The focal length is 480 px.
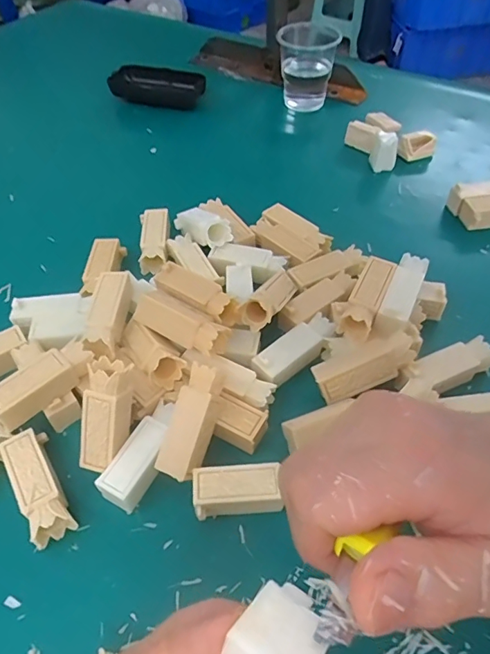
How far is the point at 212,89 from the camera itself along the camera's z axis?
57.5cm

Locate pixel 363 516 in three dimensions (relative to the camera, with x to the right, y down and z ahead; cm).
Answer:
(3.4, 5.4, 13.6)

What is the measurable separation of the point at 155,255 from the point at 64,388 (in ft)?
0.428

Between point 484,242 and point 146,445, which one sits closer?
point 146,445

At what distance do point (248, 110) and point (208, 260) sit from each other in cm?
28.7

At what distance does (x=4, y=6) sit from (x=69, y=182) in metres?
2.190

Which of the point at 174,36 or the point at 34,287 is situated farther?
the point at 174,36

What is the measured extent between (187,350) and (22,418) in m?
0.102

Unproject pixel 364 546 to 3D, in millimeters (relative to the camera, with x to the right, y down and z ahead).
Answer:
(35, 64, 139)

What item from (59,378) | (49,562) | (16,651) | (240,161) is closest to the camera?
(16,651)

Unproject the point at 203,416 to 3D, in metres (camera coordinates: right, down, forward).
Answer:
(-0.022, 0.049, 0.260)

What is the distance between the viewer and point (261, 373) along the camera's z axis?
0.296 meters

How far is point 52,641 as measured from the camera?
22.3 centimetres

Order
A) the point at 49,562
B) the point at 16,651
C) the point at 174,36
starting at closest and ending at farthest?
the point at 16,651
the point at 49,562
the point at 174,36

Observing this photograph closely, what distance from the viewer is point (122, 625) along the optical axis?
0.227 m

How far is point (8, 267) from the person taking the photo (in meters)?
0.389

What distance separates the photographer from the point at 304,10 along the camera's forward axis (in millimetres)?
2390

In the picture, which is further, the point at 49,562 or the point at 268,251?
the point at 268,251

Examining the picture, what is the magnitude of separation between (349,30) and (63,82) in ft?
6.054

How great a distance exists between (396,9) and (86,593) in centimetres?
213.7

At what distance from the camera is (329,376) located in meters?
0.289

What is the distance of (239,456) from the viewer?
0.920ft

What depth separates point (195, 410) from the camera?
10.32 inches
